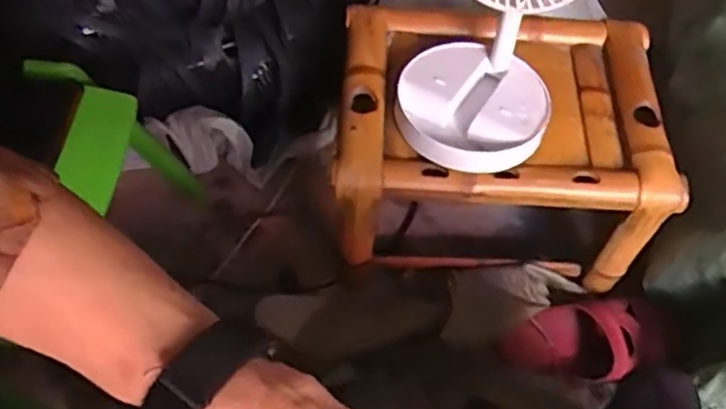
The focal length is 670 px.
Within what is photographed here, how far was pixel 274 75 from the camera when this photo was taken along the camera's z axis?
3.082ft

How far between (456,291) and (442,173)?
0.195 metres

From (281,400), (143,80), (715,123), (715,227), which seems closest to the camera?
(281,400)

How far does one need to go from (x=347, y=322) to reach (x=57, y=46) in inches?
19.74

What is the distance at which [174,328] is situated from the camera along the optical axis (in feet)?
0.890

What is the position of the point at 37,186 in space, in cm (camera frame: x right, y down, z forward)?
(-13.7, -0.8, 28.4)

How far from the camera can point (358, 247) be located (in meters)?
0.778

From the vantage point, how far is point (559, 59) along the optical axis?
79.4cm

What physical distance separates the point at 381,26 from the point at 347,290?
1.065 ft

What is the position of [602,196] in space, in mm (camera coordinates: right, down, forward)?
(244, -10, 683)

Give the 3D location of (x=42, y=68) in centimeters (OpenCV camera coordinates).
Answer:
(-33.1, -14.1, 68.4)

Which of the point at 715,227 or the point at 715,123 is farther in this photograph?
the point at 715,123

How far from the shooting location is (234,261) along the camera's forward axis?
3.111 ft

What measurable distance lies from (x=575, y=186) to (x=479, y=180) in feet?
0.320

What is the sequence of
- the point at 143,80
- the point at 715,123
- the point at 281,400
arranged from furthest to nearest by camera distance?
the point at 143,80 → the point at 715,123 → the point at 281,400

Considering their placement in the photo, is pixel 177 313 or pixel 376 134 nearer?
pixel 177 313

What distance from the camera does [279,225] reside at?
93.0cm

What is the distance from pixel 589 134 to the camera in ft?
2.433

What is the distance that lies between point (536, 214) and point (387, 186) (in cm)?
34.6

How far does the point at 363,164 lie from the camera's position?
0.678 m

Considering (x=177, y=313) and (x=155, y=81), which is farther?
(x=155, y=81)

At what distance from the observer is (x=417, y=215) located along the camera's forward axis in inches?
37.42

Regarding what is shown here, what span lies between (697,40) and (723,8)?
0.053 m
